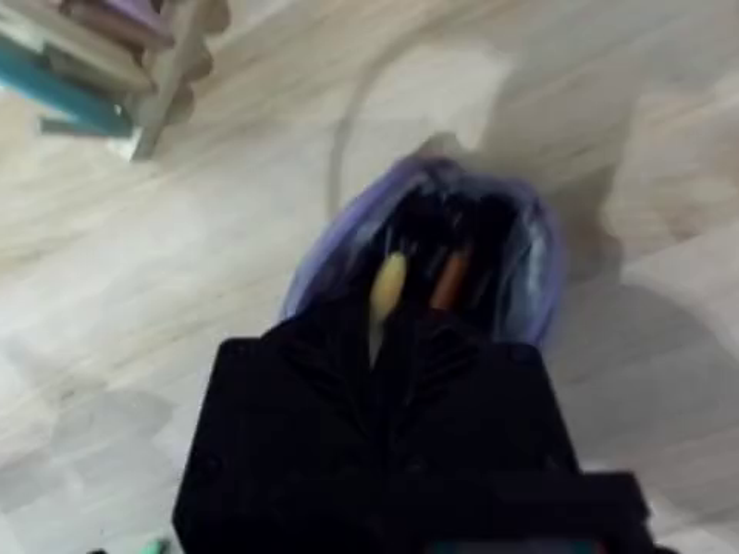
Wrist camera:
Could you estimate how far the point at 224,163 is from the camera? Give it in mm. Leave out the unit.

297

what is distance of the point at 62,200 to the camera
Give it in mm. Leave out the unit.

326

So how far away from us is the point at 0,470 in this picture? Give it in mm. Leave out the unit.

379

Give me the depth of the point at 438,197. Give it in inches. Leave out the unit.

9.4

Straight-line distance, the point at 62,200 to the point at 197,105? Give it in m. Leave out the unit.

0.103

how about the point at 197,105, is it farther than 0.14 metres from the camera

yes

